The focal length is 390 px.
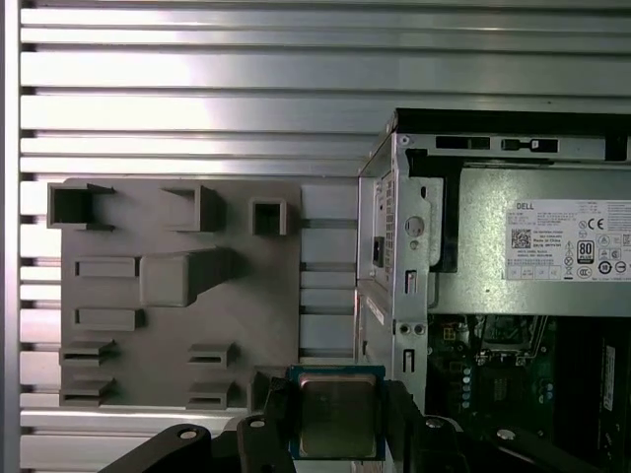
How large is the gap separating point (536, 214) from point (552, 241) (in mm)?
17

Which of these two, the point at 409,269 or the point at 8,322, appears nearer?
the point at 409,269

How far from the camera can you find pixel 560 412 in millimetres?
343

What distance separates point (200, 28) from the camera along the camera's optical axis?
357mm

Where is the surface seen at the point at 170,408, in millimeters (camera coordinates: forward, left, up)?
(360, 136, -156)

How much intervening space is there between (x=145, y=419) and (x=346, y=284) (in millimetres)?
225

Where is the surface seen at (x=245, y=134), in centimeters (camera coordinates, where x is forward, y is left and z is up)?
(35.9, 6.4, 9.8)

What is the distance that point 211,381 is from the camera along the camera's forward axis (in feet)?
1.165

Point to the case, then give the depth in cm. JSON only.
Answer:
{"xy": [394, 277], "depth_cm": 18.7}

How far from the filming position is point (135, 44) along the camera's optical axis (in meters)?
0.359

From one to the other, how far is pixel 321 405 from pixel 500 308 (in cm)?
11.2

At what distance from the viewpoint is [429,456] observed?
0.092 m

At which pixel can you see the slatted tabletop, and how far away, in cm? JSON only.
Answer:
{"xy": [198, 80], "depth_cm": 35.8}

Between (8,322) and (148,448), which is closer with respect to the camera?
(148,448)

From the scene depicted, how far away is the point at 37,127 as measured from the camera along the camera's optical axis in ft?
1.182

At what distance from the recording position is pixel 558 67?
0.357 metres

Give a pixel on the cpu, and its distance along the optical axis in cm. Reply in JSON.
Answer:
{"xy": [337, 419], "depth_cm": 14.7}

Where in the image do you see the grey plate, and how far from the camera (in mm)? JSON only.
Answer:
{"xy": [178, 297], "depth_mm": 214}

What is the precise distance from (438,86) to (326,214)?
15.7 cm

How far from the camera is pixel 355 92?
35.7 cm

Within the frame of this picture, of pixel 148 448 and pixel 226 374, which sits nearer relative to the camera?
pixel 148 448
